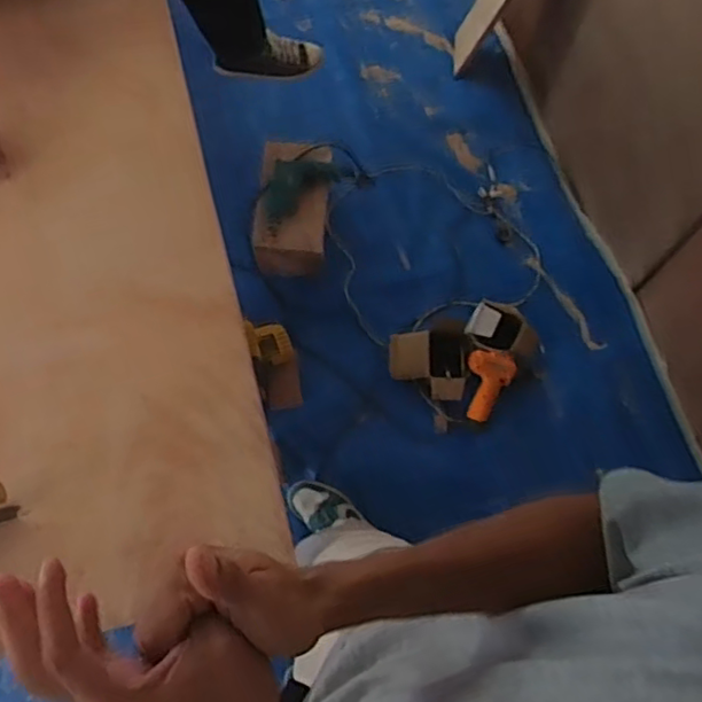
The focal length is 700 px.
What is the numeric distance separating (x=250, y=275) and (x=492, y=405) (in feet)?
2.434

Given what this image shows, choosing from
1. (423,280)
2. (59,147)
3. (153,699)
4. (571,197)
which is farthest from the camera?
(571,197)

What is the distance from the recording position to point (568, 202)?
83.34 inches

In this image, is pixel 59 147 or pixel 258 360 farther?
pixel 258 360

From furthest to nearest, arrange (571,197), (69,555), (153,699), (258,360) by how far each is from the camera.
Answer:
(571,197) → (258,360) → (69,555) → (153,699)

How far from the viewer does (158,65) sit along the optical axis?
121.0 centimetres

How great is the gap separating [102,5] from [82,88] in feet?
0.666

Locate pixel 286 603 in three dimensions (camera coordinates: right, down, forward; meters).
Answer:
(-0.034, 0.133, 0.368)

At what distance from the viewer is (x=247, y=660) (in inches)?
14.51

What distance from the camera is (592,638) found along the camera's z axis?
38.0 centimetres

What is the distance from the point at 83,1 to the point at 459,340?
44.19 inches

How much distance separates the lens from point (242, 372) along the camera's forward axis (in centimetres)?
101.1

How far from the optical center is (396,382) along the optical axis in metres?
1.859

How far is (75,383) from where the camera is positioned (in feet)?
3.287

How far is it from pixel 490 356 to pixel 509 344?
10.5cm

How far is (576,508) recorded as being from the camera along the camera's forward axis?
0.473 meters

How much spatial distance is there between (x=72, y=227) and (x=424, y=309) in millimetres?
1017

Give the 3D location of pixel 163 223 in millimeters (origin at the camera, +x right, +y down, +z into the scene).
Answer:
(-294, -201, 1098)

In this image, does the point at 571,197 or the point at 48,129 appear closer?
the point at 48,129

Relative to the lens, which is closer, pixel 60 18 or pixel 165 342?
pixel 165 342

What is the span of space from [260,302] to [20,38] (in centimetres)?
90.9

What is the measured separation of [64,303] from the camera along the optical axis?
1043mm

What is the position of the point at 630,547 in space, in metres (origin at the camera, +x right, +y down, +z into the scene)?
(0.175, 0.123, 0.439)
